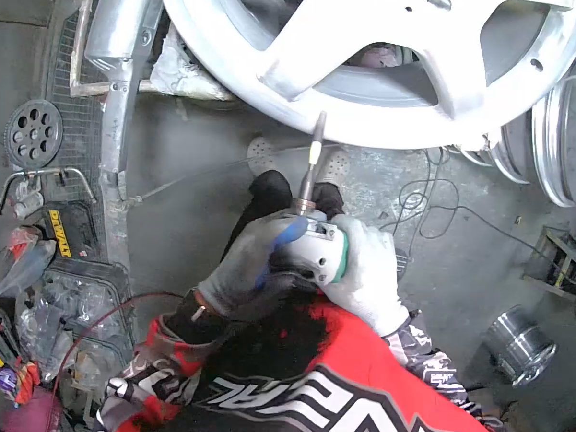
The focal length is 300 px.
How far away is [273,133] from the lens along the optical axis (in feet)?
3.507

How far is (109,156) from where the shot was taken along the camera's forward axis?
0.380 metres

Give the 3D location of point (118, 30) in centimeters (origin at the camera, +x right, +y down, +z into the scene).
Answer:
(-22.7, -25.2, 28.7)

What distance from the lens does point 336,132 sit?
39.9 cm

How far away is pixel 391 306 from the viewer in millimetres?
357

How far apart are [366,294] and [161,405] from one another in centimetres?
29.5

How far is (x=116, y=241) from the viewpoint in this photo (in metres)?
1.248

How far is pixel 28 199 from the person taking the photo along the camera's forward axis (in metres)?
0.991

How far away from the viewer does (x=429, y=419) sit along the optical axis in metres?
0.194

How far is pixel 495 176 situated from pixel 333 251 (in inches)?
53.64

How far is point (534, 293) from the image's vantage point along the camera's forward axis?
1.375 m

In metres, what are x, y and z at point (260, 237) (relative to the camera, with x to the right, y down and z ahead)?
(-0.030, 0.022, 0.312)

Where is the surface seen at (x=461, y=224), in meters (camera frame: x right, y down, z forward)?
(0.821, 0.031, 1.223)

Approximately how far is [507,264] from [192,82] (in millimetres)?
1781

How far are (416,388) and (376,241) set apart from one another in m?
0.199

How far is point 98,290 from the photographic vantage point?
111.2 cm

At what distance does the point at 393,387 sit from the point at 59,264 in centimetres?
158.5
